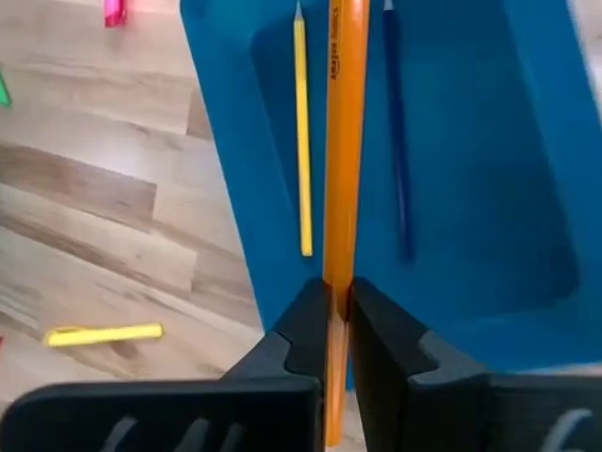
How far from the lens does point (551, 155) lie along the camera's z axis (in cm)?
24.1

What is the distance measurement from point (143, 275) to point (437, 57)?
28.6cm

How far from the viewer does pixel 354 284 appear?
0.329ft

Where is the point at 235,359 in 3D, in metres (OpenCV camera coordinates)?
(-0.053, 0.108, 0.327)

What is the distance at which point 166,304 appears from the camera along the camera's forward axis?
0.35 m

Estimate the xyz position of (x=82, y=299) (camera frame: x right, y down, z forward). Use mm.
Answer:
(-205, 69, 380)

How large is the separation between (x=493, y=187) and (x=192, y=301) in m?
0.24

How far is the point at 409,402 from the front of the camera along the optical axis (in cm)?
5.7

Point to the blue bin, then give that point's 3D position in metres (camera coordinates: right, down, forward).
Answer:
[496,188], at (0.122, -0.023, 0.253)

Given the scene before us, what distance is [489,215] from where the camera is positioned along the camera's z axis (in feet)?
0.84

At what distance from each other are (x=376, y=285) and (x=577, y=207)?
13.0 centimetres

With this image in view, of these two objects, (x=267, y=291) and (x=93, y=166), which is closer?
(x=267, y=291)

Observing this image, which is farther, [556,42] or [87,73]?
[87,73]

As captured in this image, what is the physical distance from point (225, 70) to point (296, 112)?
0.187 feet

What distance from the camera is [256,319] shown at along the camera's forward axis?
318mm

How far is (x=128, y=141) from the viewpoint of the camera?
1.142ft

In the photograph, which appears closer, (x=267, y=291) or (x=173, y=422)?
(x=173, y=422)

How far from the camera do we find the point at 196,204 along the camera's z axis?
32.9cm

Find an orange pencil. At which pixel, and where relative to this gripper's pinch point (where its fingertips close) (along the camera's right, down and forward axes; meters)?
(341,138), offset (-0.002, -0.038, -0.021)
